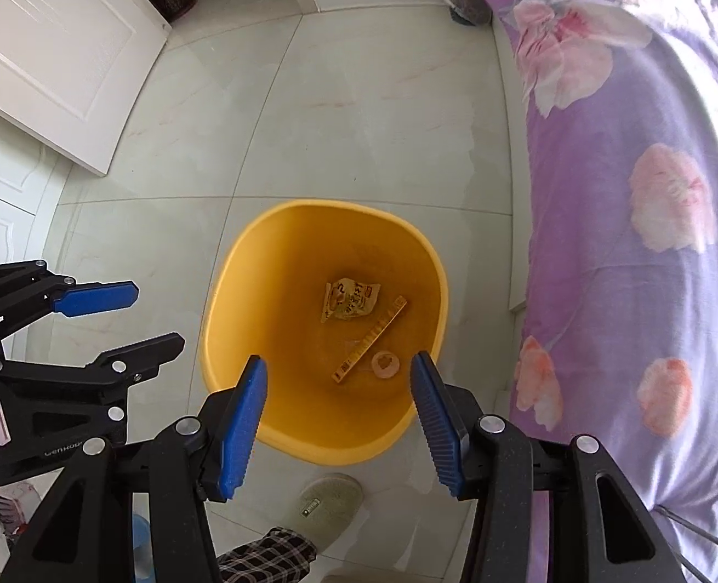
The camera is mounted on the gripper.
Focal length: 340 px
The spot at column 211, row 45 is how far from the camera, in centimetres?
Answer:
Approx. 98.4 cm.
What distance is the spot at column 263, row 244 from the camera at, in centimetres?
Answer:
Approx. 34.0 cm.
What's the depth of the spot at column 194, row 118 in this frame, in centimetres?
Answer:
Approx. 89.6 cm.
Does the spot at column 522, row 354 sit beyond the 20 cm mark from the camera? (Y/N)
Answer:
Y.
